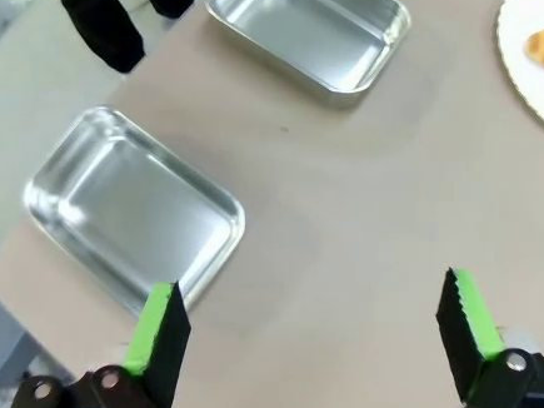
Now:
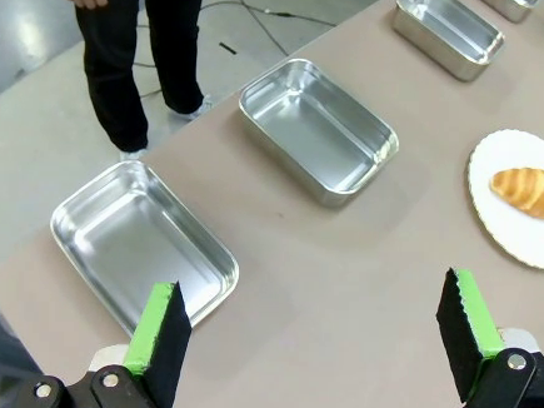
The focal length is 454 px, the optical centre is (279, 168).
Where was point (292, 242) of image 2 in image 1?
[303, 157]
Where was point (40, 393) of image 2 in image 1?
on the gripper
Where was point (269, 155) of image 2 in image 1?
[258, 60]
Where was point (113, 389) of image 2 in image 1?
on the gripper
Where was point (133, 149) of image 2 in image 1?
[133, 68]
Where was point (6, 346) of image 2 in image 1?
hidden
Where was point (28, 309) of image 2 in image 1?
[32, 299]
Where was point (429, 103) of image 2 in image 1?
out of view
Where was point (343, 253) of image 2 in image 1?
[365, 160]
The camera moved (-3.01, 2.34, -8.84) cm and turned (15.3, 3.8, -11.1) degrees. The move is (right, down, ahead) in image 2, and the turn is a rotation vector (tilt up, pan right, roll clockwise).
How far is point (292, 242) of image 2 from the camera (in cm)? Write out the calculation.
Same point in image 1: (303, 157)
Lens distortion: small
Without the rotation = (303, 157) rotated by (-15.3, -3.8, 11.1) degrees = (263, 282)
Shift in y = 282 - 242 = 40 px
Pixels from centre = 282 - 168 = 114 px
Depth = (focal length * move down - pixels from centre * move ahead) / shift = (454 * 2.34 - 114 * (-8.84)) / 40 = (1062.36 - (-1007.76)) / 40 = 2070.12 / 40 = 51.8 cm
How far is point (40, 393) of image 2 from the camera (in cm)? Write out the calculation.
Same point in image 1: it moves with the camera, so can't triangulate
Estimated depth ≈ 8.5 cm
